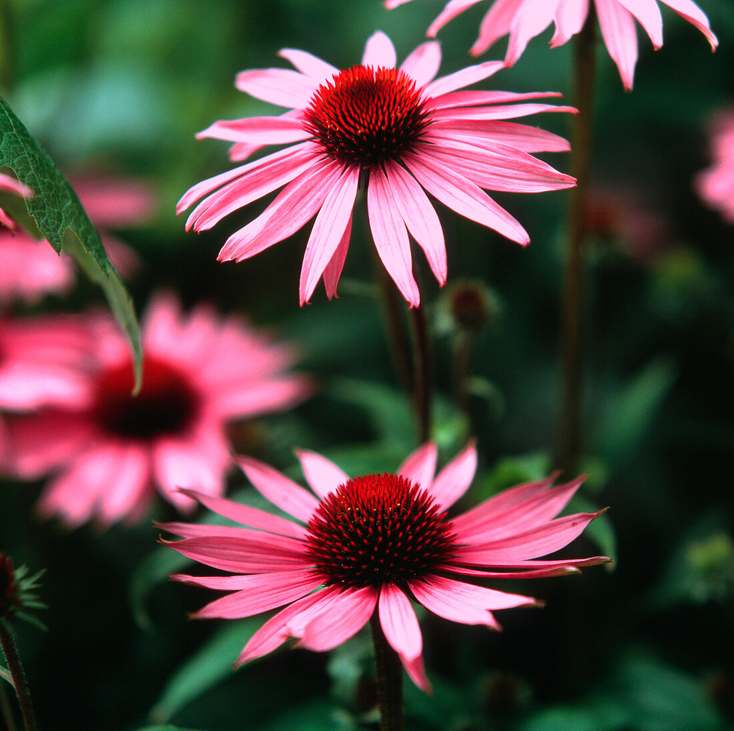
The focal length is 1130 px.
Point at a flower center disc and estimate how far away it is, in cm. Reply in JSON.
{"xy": [378, 532], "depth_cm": 24.1}
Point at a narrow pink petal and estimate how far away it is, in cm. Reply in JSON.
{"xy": [528, 541], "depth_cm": 23.9}
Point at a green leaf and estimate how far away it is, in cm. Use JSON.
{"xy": [204, 667], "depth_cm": 32.2}
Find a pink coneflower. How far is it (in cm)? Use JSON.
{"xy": [377, 553], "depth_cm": 24.1}
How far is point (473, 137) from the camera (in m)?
0.25
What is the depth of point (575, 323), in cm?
33.6
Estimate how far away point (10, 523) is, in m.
0.41
